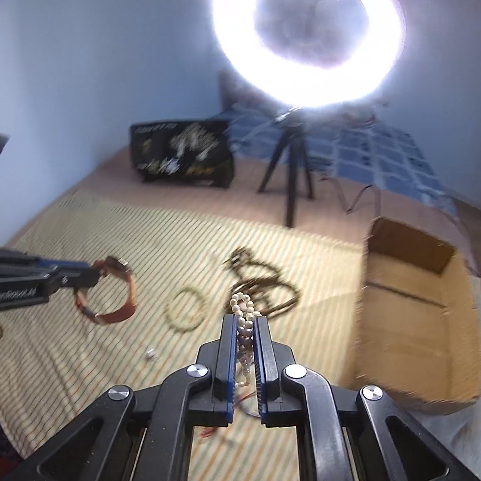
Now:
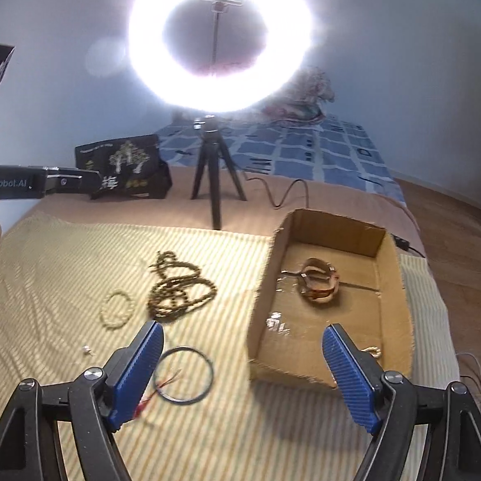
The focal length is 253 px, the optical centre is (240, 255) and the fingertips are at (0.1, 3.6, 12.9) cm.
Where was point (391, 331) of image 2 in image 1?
[460, 348]
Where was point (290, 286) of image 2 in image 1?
[372, 296]
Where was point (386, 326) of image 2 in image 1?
[454, 342]
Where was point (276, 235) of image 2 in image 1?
[367, 242]
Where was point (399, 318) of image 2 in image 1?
[468, 336]
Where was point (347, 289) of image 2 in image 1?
[420, 304]
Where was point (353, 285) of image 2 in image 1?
[426, 299]
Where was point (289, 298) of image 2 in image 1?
[372, 308]
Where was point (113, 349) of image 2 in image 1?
[185, 354]
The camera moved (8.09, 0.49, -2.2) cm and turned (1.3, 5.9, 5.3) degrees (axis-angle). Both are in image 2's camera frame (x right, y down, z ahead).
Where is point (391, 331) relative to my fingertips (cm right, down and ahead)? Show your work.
In image 1: (460, 348)
Lens distortion: too large to triangulate
Depth by eye ≈ 26.1 cm
Right of the camera ≈ 18.7 cm
Down from the camera ≈ 9.5 cm
Offset = (right, down, depth) - fingertips = (18.7, 9.5, 26.1) - (0.1, 3.6, 12.9) = (18.6, 5.9, 13.2) cm
Between the fingers? no
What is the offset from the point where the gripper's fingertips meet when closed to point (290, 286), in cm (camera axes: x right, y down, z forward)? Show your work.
In image 1: (372, 296)
Lens distortion: too large to triangulate
Depth by eye ≈ 34.6 cm
Right of the camera ≈ 7.0 cm
Down from the camera ≈ 4.3 cm
Offset = (right, down, depth) - fingertips = (7.0, 4.3, 34.6) - (0.1, 3.6, 12.9) = (6.9, 0.7, 21.7) cm
Between the fingers? no
